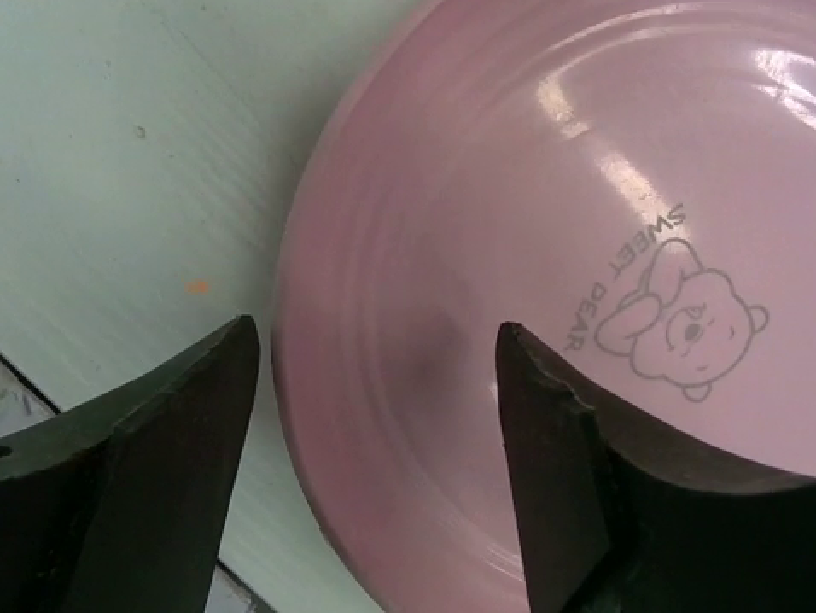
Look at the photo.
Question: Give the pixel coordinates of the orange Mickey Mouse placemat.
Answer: not in this picture

